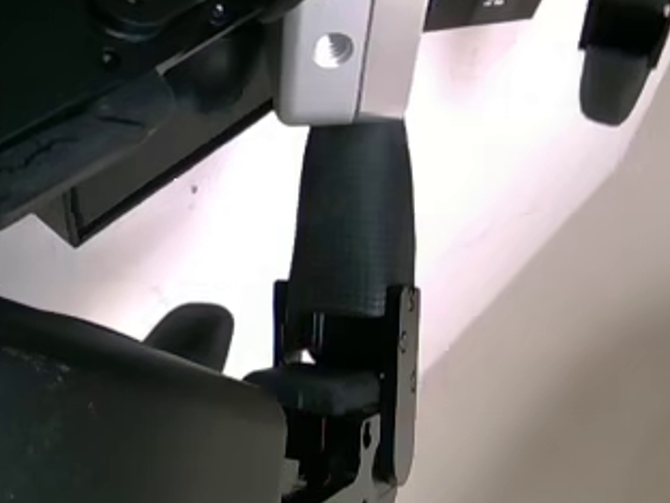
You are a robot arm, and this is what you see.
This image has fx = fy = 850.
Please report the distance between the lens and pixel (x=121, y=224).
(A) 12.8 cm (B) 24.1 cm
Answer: (B) 24.1 cm
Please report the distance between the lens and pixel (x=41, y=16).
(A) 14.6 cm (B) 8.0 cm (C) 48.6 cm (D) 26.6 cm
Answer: (B) 8.0 cm
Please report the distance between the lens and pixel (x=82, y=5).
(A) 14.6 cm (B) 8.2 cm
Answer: (B) 8.2 cm
